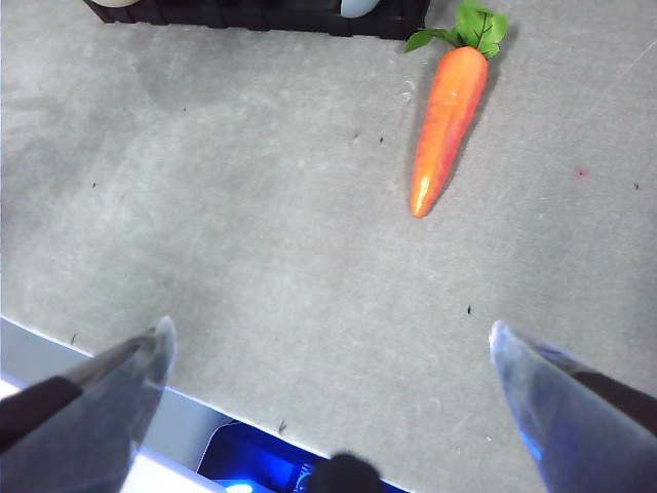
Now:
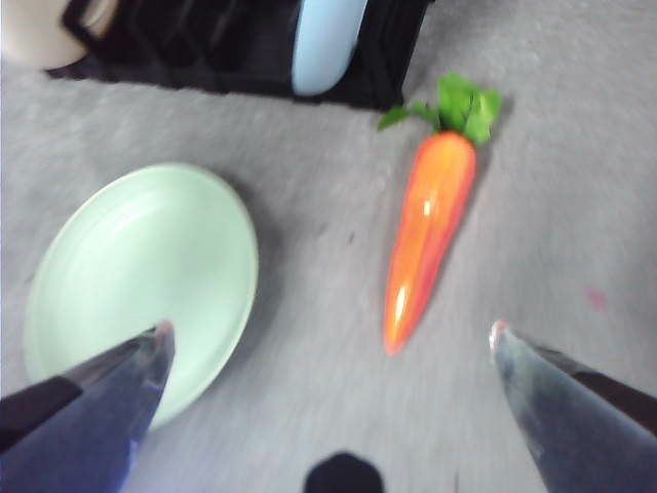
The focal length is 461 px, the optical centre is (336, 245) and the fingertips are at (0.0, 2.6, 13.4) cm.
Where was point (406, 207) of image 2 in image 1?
[429, 106]
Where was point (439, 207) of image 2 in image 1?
[458, 102]
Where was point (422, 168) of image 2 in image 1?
[444, 74]
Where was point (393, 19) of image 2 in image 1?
out of view
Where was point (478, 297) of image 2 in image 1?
[488, 178]
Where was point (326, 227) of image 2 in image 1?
[360, 132]
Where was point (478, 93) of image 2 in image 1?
[490, 16]
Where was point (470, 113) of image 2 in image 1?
[483, 32]
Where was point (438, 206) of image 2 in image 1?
[457, 102]
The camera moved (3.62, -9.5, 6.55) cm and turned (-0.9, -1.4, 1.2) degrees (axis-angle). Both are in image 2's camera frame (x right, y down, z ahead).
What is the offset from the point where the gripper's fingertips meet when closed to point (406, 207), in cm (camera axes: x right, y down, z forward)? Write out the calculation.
Match in image 1: (429, 106)
Lens distortion: small
Corrected for the turn = (429, 106) rotated by (0.9, 1.4, -1.2) degrees = (438, 95)
Parallax in y = 95 - 207 = -112 px
Pixels from centre = 95 - 245 = -150 px
Depth = (focal length * move down - pixels from centre * move ahead) / parallax = (461 * (-9.5) - (-150) * 6.55) / (-112) = (-4379.5 - (-982.5)) / (-112) = -3397 / (-112) = 30.3 cm
Right of the camera = (x - centre x) * depth / focal length = (406 - 336) * 30.3 / 461 = 4.6 cm
Down from the camera = (y - centre y) * depth / focal length = (207 - 245) * 30.3 / 461 = -2.5 cm
From the fingertips = (right, down, depth) - fingertips = (4.6, -2.5, 30.3) - (0.0, 2.6, 13.4) = (4.6, -5.1, 16.9) cm
Would closing now pinch that exact spot? no
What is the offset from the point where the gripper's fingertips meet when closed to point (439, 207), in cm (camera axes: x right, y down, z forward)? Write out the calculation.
Match in image 1: (458, 102)
Lens distortion: small
Corrected for the turn = (458, 102) rotated by (0.9, 1.4, -1.2) degrees = (468, 90)
Parallax in y = 90 - 207 = -117 px
Pixels from centre = 90 - 245 = -155 px
Depth = (focal length * move down - pixels from centre * move ahead) / parallax = (461 * (-9.5) - (-155) * 6.55) / (-117) = (-4379.5 - (-1015.25)) / (-117) = -3364.25 / (-117) = 28.8 cm
Right of the camera = (x - centre x) * depth / focal length = (439 - 336) * 28.8 / 461 = 6.4 cm
Down from the camera = (y - centre y) * depth / focal length = (207 - 245) * 28.8 / 461 = -2.4 cm
From the fingertips = (right, down, depth) - fingertips = (6.4, -2.4, 28.8) - (0.0, 2.6, 13.4) = (6.4, -5.0, 15.4) cm
Would closing now pinch that exact spot? no
